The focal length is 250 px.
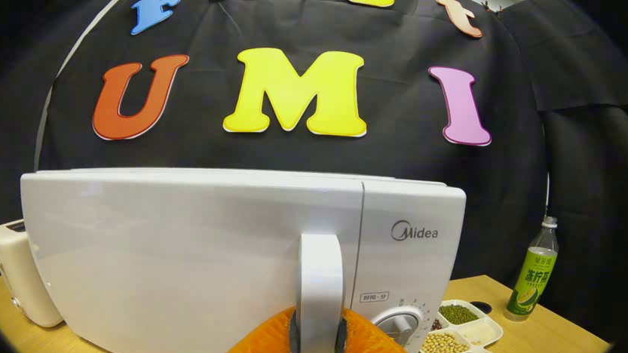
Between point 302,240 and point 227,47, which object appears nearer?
point 302,240

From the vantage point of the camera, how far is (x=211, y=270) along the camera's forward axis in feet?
0.392

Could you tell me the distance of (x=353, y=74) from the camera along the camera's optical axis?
0.558m

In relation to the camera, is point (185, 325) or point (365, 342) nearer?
point (365, 342)

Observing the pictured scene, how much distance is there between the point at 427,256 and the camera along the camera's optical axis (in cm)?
12.4

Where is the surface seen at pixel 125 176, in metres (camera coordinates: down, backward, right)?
(-0.004, -0.118, -0.119)

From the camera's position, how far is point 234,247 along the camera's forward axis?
0.393 ft

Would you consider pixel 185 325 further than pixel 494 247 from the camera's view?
No

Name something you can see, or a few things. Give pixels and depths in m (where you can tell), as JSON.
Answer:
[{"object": "cream toaster", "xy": [16, 271]}, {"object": "green-labelled bottle", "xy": [534, 271]}, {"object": "white microwave", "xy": [186, 259], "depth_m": 0.119}]

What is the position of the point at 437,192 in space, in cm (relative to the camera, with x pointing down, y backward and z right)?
(0.9, -12.7, 7.2)

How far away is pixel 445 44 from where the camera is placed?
22.66 inches

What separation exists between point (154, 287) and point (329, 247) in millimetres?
121

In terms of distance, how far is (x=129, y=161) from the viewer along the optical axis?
467 mm

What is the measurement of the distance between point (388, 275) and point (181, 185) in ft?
0.430

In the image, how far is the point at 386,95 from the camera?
55.2 centimetres

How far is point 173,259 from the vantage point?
118 millimetres

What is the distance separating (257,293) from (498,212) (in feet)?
2.299

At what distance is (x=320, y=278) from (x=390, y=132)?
1.655 feet
